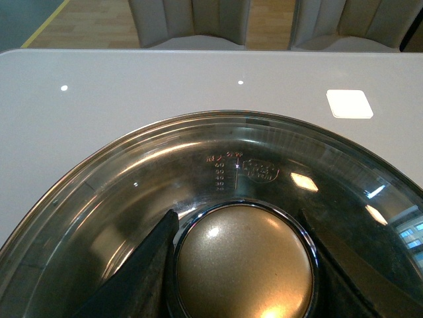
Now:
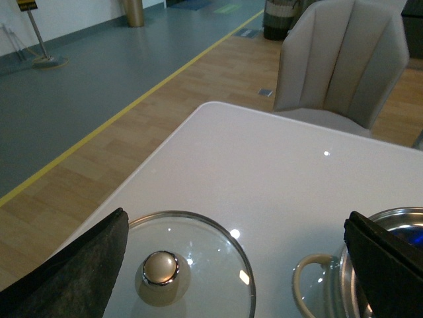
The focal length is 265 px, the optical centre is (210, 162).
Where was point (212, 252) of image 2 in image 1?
out of view
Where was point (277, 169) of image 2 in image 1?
[92, 120]
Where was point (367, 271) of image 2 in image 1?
on the gripper
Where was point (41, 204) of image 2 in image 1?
out of view
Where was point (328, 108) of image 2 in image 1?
[200, 33]
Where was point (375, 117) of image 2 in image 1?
[245, 30]
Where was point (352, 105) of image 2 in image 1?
[221, 22]
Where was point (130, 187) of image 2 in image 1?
out of view
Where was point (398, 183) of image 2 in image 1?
[239, 96]
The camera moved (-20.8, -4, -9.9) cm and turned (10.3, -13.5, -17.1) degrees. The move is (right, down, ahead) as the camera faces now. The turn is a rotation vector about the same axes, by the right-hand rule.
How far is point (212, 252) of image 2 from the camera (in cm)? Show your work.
In image 1: out of view, so can't triangulate
Estimated depth ≈ 40.4 cm
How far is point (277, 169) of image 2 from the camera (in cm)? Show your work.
In image 1: (92, 120)
Lens distortion: small
With the camera's turn undone = (92, 120) rotated by (-10.3, 13.5, 17.1) degrees = (171, 148)
Disparity in x = 171 - 277 = -106 px
Pixels from centre = 171 - 210 = -39 px
Depth = (focal length × move right - pixels from centre × move ahead) / disparity = (265 × (-20.8) - (-39) × (-9.9)) / (-106) = (-5512 - 386.1) / (-106) = -5898.1 / (-106) = 55.6 cm
